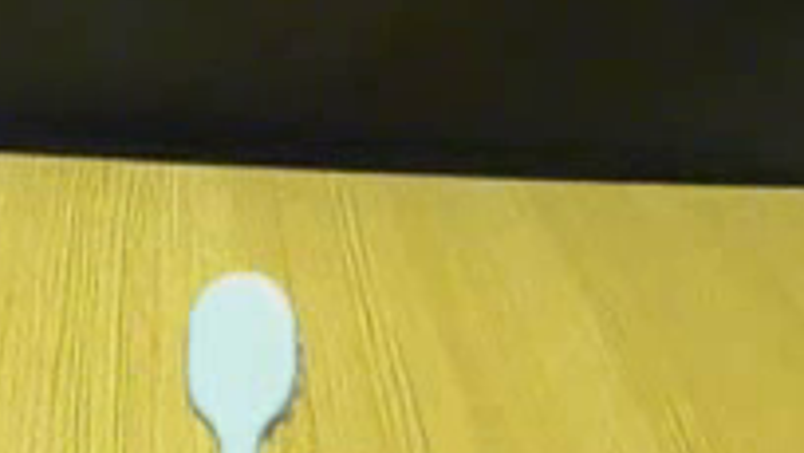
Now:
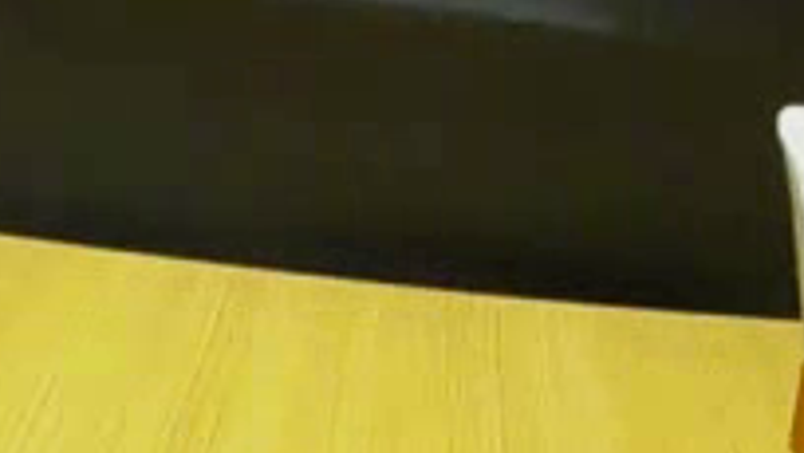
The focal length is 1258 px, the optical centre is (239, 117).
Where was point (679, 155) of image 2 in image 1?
[300, 8]
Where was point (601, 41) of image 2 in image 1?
out of view
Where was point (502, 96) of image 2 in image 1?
out of view
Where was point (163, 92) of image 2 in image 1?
out of view
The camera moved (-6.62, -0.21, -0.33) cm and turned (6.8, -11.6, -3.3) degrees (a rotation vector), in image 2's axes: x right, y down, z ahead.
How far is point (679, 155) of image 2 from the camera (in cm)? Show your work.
In image 1: (300, 8)
Lens distortion: too large to triangulate
Estimated depth ≈ 61.7 cm
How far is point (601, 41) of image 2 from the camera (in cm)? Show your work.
In image 1: out of view, so can't triangulate
Estimated depth ≈ 59.8 cm
